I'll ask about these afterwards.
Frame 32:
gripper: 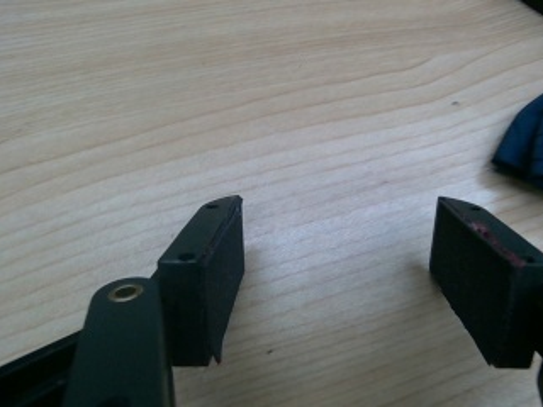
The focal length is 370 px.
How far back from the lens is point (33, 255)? ~0.116m
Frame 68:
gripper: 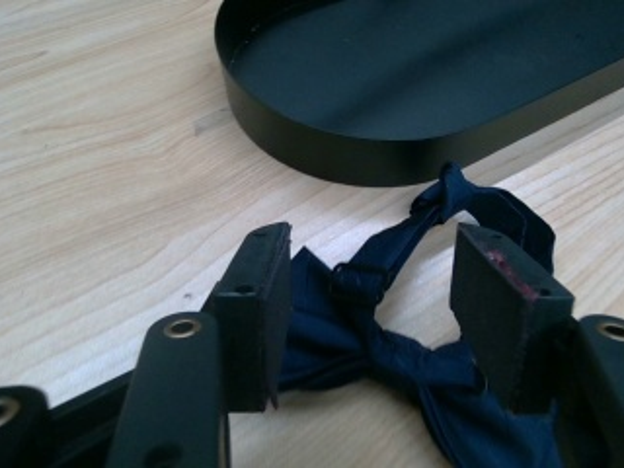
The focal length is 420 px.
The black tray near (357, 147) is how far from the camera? ~0.168m
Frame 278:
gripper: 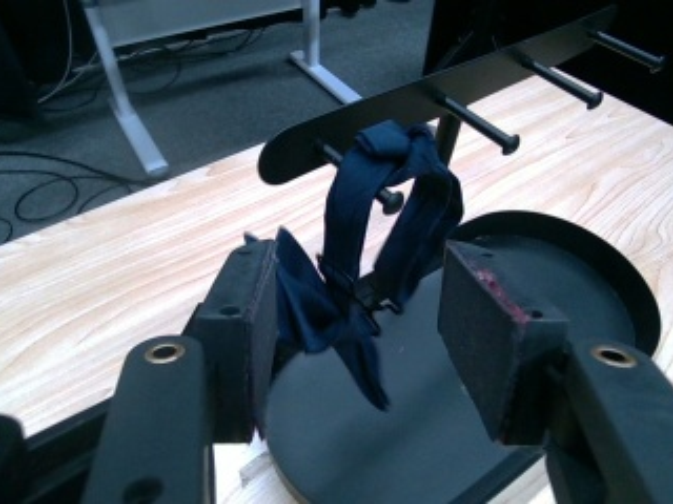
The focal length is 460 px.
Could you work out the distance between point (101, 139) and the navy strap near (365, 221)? ~1.614m
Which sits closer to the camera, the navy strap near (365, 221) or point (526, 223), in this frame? the navy strap near (365, 221)
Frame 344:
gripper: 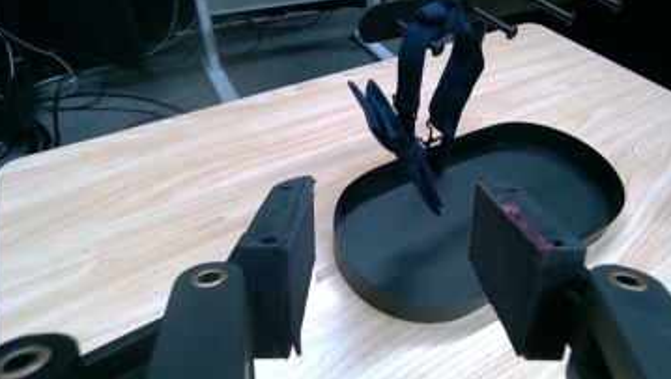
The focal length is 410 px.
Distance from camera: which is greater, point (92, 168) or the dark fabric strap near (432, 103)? point (92, 168)
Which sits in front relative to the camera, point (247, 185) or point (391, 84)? point (247, 185)
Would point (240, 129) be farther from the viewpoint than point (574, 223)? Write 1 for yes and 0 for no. 1
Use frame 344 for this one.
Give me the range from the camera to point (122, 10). ~1.375m
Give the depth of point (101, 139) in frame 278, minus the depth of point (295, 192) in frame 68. 1.322m
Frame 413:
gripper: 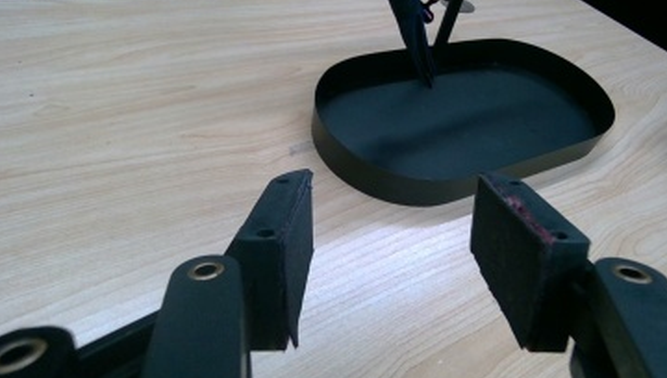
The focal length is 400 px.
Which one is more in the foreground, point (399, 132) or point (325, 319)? point (325, 319)
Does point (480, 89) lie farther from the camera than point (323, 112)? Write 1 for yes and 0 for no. 1
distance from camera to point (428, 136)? ~0.340m
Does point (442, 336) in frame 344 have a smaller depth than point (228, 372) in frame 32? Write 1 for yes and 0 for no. 0
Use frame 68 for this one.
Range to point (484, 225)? ~0.171m
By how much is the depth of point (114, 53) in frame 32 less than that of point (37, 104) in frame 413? 0.150m
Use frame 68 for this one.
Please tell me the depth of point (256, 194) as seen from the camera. ~0.187m
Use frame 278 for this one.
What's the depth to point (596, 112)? ~0.541m
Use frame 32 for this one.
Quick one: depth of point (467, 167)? ~0.121m
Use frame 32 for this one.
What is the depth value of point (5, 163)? ~0.133m
